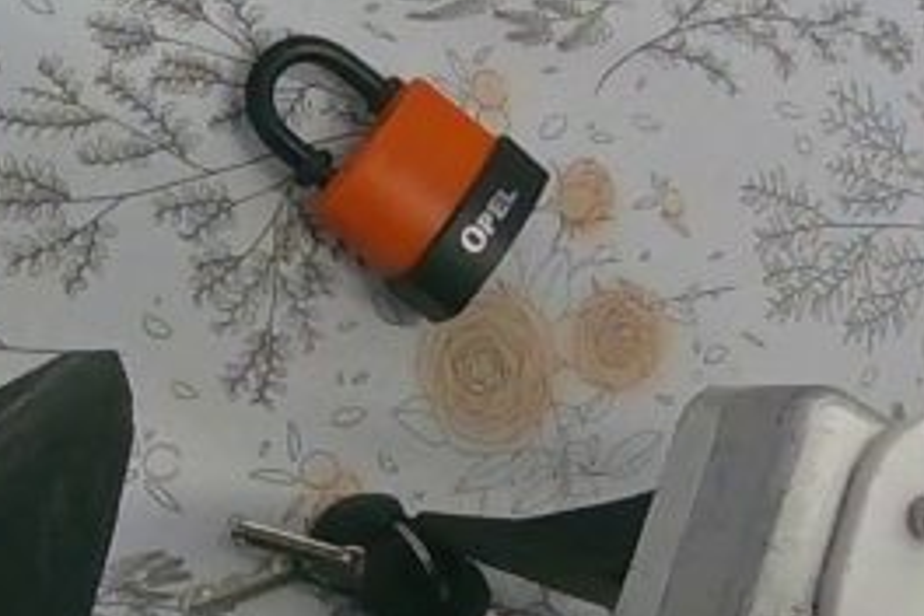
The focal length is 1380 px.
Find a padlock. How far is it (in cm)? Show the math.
Location: (432, 201)
Edge pixels: (252, 68), (502, 255)
Size in the image = √((502 − 252)² + (255 − 68)²) = 312 px
Real size ≈ 7.2 cm
Distance from the camera = focal length × real size ÷ size in the image = 1380 × 7.2 ÷ 312 = 31.8 cm
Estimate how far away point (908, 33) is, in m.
0.45
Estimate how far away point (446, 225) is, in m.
0.32
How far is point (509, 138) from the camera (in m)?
0.34
